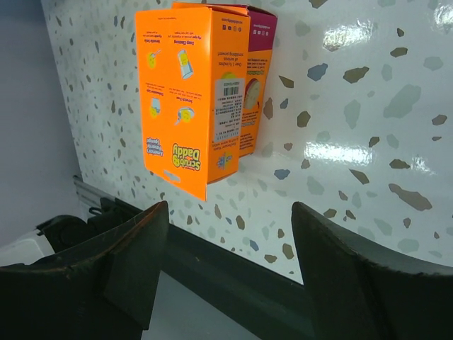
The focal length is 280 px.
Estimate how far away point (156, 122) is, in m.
0.26
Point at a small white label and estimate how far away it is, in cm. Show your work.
Location: (228, 88)
Edge pixels: (228, 138), (230, 79)
Apparent size = sqrt((230 - 228)^2 + (138 - 79)^2) = 59 px
Real size ≈ 4.8 cm
Depth = focal length * real size / apparent size = 280 * 4.8 / 59 = 22.8 cm
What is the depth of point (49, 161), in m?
0.73
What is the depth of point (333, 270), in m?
0.09
